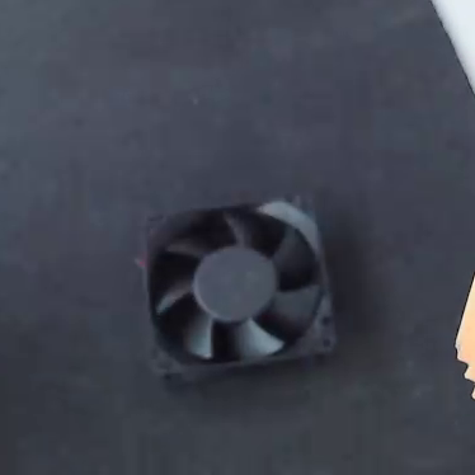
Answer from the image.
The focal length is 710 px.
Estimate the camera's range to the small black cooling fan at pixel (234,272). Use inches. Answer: Somewhere near 14.3 inches.
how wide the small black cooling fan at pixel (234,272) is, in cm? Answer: 9.2 centimetres
